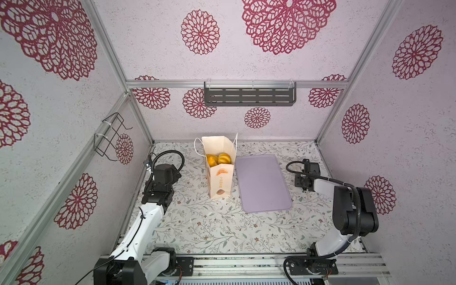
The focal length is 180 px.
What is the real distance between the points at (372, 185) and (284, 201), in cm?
40.7
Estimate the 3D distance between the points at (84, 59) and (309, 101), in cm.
111.2
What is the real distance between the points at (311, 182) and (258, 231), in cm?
34.7
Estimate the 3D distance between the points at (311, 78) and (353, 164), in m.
0.519
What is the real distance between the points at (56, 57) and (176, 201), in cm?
73.5
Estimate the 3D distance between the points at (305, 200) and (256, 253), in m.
0.391
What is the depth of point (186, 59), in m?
0.864
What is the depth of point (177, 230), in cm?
85.8
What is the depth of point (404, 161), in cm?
68.0
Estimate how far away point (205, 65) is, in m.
0.888
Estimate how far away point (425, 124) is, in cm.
60.7
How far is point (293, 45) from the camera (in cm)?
82.2
